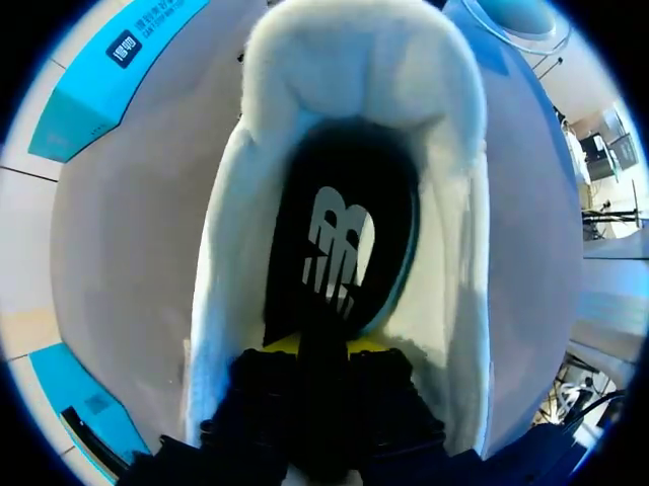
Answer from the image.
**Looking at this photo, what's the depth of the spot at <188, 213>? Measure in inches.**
About 5 in.

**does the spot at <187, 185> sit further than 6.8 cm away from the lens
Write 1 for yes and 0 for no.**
1

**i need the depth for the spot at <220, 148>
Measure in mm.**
About 139 mm.

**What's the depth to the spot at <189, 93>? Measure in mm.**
About 142 mm.

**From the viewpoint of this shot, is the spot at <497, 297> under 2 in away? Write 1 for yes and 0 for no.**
0

